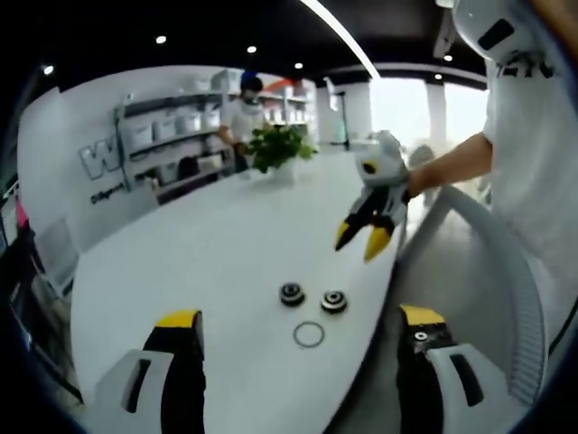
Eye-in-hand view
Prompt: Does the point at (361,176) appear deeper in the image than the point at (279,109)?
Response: No

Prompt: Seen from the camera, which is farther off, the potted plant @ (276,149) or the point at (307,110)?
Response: point at (307,110)

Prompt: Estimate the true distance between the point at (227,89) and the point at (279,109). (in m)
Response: 1.53

